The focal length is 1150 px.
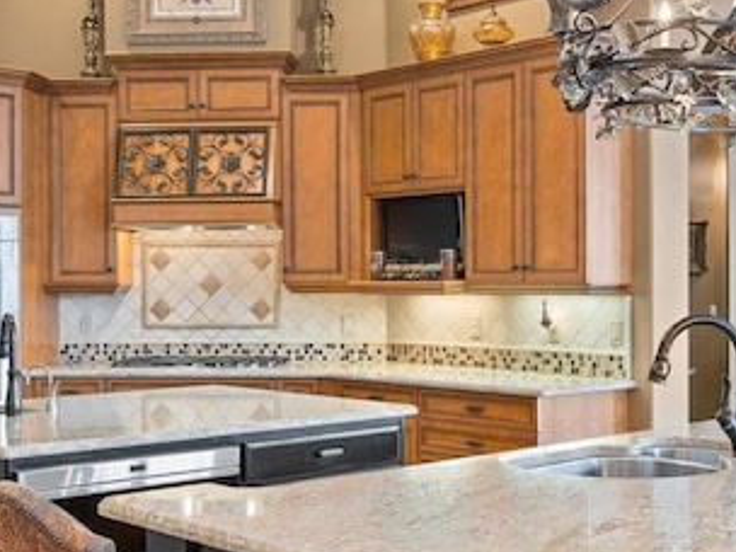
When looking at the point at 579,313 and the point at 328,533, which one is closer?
the point at 328,533

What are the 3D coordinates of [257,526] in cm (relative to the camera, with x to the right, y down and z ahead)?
(-20, 45, 205)

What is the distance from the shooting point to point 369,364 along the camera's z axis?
256 inches

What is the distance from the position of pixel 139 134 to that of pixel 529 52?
227 cm

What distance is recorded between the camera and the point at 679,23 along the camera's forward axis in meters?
2.45

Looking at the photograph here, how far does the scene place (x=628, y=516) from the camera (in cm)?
210

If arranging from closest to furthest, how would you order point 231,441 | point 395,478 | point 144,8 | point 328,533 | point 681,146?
point 328,533, point 395,478, point 231,441, point 681,146, point 144,8

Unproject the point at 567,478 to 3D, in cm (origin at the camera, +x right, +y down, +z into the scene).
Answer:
(45, 45, 255)

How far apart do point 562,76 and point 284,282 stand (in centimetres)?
394

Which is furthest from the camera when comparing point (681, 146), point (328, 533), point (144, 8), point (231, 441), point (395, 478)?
point (144, 8)

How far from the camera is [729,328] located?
2.74 metres

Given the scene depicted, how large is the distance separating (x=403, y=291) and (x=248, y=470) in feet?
8.39

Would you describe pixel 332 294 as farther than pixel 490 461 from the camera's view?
Yes

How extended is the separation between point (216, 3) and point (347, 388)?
2295mm

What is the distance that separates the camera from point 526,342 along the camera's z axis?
5890 mm

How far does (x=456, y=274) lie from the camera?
5.89 metres

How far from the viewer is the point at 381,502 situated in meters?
2.28

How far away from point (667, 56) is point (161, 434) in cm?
185

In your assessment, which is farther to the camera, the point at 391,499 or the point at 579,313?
the point at 579,313

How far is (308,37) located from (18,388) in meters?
3.40

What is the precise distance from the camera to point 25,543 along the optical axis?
164 cm

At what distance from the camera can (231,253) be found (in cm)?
676

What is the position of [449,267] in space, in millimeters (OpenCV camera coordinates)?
(417, -42, 5892)
